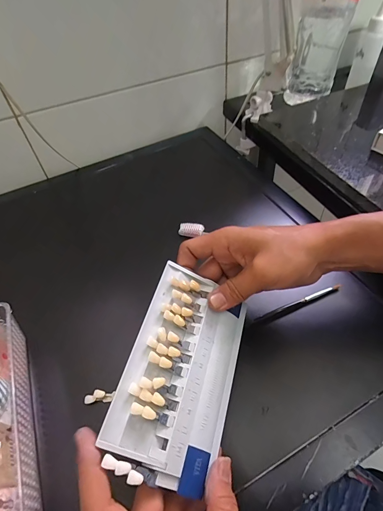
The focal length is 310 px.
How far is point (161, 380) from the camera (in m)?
0.264
